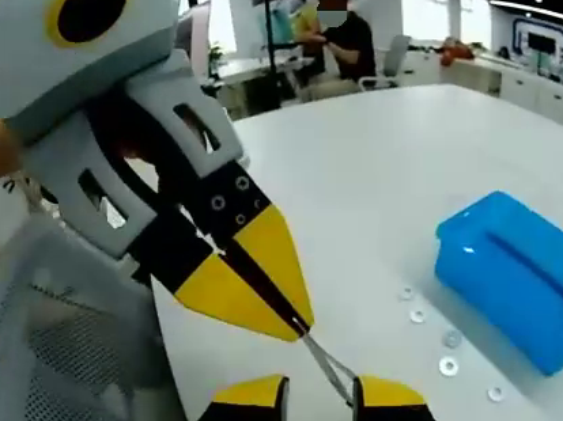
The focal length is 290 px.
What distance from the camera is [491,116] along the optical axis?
611 mm

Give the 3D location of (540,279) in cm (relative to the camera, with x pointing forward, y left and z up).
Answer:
(19.5, -25.8, -6.3)

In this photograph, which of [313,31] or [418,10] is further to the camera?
[418,10]

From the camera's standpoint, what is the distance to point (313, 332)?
214 mm

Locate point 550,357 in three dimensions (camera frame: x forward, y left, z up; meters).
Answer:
(0.120, -0.196, -0.106)

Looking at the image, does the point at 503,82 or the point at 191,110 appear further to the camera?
the point at 503,82

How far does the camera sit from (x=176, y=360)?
0.209 metres

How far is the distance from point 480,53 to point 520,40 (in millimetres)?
1567

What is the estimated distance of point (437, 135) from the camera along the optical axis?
1.669 feet

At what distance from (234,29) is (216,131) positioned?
15.983 feet

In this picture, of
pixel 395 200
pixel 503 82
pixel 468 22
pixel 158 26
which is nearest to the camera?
pixel 158 26

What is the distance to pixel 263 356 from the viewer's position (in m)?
0.203

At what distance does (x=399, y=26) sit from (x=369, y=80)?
264.8 cm

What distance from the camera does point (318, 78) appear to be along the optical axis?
2.222 metres

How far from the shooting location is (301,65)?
213.6cm

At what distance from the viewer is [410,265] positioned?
0.253 meters

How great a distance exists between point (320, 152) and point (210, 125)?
15.85 inches
